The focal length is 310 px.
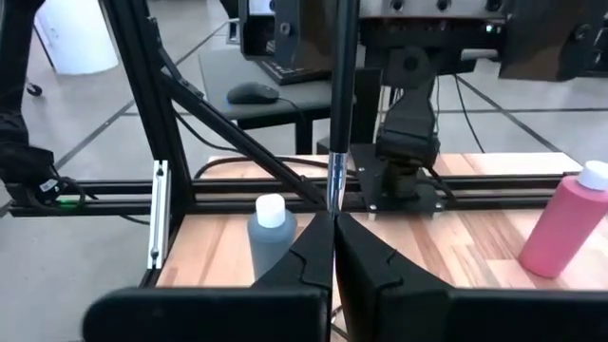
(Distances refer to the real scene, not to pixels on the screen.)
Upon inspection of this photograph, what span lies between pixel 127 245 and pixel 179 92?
1.42 metres

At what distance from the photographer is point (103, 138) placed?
2430 millimetres

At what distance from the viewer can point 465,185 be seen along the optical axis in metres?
0.55

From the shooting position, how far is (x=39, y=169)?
478 millimetres

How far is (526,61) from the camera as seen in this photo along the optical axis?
12.6 centimetres

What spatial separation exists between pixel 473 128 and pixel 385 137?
2518 millimetres

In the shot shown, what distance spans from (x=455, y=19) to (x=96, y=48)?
4.41 metres

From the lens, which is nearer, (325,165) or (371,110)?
(325,165)

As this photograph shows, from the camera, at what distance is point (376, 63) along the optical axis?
0.17 m

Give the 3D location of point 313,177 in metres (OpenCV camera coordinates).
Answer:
(0.019, 0.010, 0.588)

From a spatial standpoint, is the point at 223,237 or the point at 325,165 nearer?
the point at 223,237

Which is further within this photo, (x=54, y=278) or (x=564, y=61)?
(x=54, y=278)

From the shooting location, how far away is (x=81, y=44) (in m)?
3.42

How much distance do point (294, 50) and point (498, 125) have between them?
301.8 centimetres

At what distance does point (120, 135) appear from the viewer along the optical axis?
246.0 cm

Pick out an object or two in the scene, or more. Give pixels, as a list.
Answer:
- thin paintbrush (339,104)

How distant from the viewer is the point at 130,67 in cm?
37.2

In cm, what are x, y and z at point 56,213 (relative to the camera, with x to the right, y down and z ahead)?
(-40.5, 6.7, 50.1)
